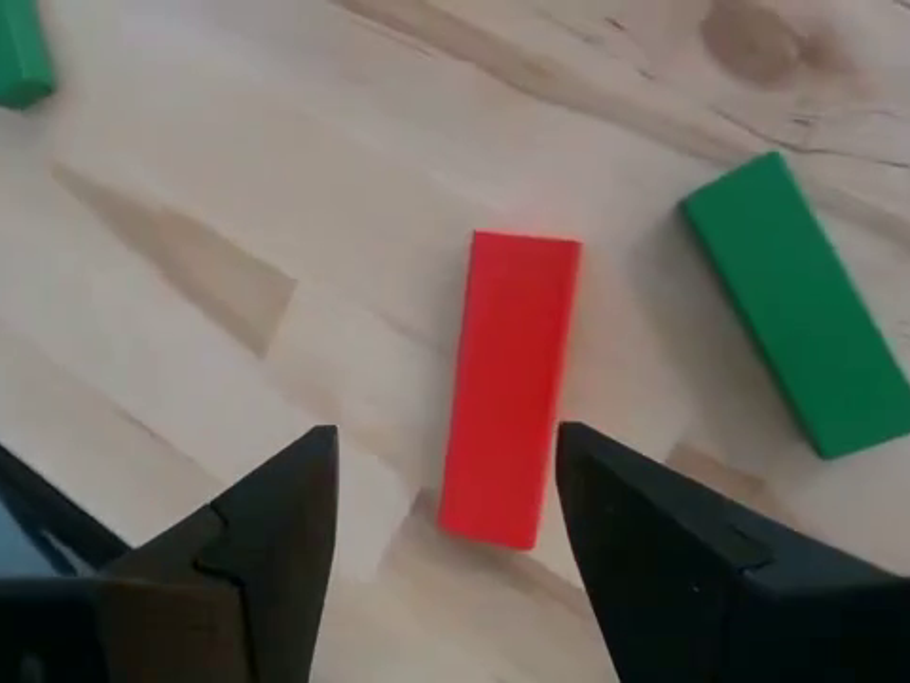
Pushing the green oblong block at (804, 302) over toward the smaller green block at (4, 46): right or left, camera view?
Left
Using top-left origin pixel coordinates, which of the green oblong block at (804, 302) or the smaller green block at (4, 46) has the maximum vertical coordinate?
The green oblong block
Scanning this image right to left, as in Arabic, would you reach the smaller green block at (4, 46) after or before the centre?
After
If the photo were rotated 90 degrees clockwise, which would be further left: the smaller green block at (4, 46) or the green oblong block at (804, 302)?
The green oblong block
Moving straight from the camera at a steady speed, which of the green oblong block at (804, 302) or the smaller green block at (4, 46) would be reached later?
The smaller green block
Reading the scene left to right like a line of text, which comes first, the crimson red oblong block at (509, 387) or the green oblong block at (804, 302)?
The crimson red oblong block
